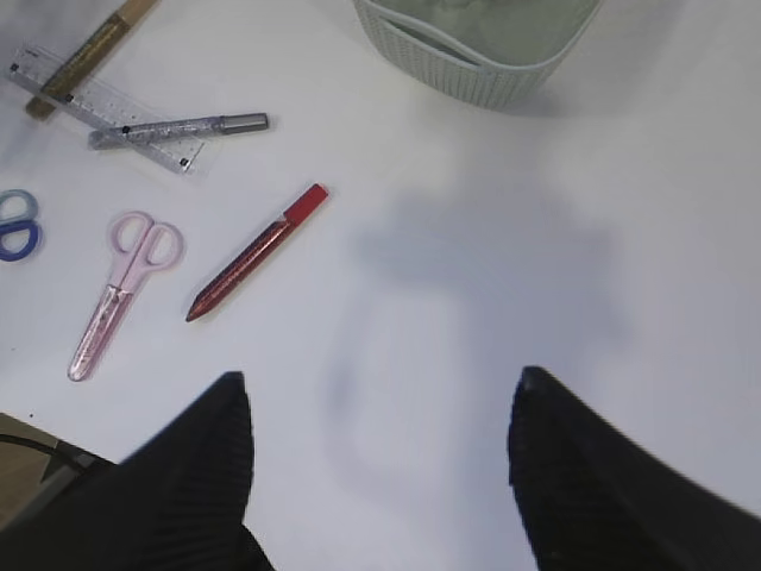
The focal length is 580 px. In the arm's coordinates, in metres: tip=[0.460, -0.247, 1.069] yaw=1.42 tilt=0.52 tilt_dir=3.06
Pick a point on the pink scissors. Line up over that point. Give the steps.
Pink scissors: at (133, 262)
Where the gripper would land: (387, 336)
Offset right in the image ≈ -0.179 m
Offset up in the image ≈ 0.055 m
Image right, in the arm's axes = (cos(yaw), sin(yaw)) = (cos(1.42), sin(1.42)) = (0.150, 0.989)
Image up, in the arm's axes = (-sin(yaw), cos(yaw)) = (-0.989, 0.150)
Move = offset right × image right + offset up × image up = -0.179 × (0.150, 0.989) + 0.055 × (-0.989, 0.150) = (-0.081, -0.169) m
New position = tip + move = (0.460, -0.247) + (-0.081, -0.169) = (0.379, -0.416) m
Distance to move = √((-0.081)² + (-0.169)²) = 0.187 m
Already lined up (within 0.02 m)? 0.187 ≥ 0.02, so no
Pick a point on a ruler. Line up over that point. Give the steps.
Ruler: at (96, 104)
Where the gripper would land: (387, 336)
Offset right in the image ≈ -0.214 m
Offset up in the image ≈ 0.175 m
Image right, in the arm's axes = (cos(yaw), sin(yaw)) = (cos(1.42), sin(1.42)) = (0.150, 0.989)
Image up, in the arm's axes = (-sin(yaw), cos(yaw)) = (-0.989, 0.150)
Move = offset right × image right + offset up × image up = -0.214 × (0.150, 0.989) + 0.175 × (-0.989, 0.150) = (-0.205, -0.185) m
New position = tip + move = (0.460, -0.247) + (-0.205, -0.185) = (0.255, -0.432) m
Distance to move = √((-0.205)² + (-0.185)²) = 0.276 m
Already lined up (within 0.02 m)? 0.276 ≥ 0.02, so no
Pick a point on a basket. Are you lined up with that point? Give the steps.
Basket: at (436, 58)
Where the gripper would land: (387, 336)
Offset right in the image ≈ 0.034 m
Offset up in the image ≈ 0.172 m
Image right, in the arm's axes = (cos(yaw), sin(yaw)) = (cos(1.42), sin(1.42)) = (0.150, 0.989)
Image up, in the arm's axes = (-sin(yaw), cos(yaw)) = (-0.989, 0.150)
Move = offset right × image right + offset up × image up = 0.034 × (0.150, 0.989) + 0.172 × (-0.989, 0.150) = (-0.165, 0.059) m
New position = tip + move = (0.460, -0.247) + (-0.165, 0.059) = (0.295, -0.188) m
Distance to move = √((-0.165)² + 0.059²) = 0.175 m
Lined up (within 0.02 m)? 0.175 ≥ 0.02, so no
